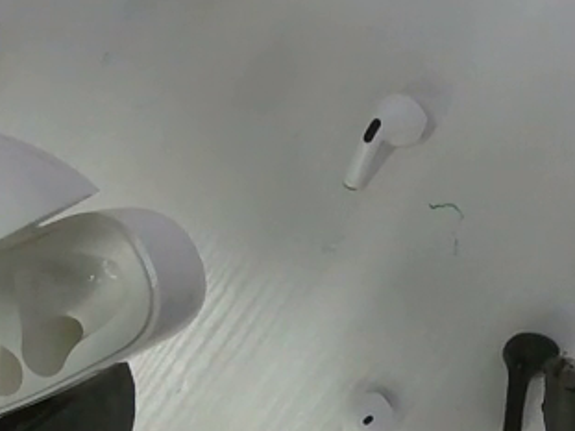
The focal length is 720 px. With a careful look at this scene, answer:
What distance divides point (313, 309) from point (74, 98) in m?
0.109

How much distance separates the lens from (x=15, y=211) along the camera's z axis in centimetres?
8.6

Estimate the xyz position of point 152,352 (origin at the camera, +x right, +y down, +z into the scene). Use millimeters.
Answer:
(-45, 46, 243)

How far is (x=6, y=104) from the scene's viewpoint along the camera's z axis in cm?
26.2

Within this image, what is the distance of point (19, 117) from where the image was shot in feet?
0.855

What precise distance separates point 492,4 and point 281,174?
3.30 inches

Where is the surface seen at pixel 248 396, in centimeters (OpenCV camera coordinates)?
(-1.3, 6.0, 23.4)

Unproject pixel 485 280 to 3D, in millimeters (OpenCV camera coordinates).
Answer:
(61, 20, 219)

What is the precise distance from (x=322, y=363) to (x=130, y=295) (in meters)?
0.134

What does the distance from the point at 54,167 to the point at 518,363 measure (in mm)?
156

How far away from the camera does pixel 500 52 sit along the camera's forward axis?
223 mm

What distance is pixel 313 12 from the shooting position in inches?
9.38

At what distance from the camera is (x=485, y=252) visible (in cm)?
21.9

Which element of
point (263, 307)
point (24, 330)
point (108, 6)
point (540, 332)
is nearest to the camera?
point (24, 330)

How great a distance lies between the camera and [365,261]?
0.749 feet

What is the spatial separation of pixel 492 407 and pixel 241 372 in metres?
0.082

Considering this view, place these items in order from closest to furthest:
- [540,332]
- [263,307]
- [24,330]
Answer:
[24,330] < [540,332] < [263,307]

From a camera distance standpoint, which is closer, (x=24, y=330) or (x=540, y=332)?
(x=24, y=330)

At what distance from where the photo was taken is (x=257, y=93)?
24.1 cm

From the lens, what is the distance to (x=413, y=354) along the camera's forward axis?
0.730ft

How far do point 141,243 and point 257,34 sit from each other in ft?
0.495

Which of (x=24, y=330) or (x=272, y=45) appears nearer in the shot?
(x=24, y=330)

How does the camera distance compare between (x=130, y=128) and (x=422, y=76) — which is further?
(x=130, y=128)
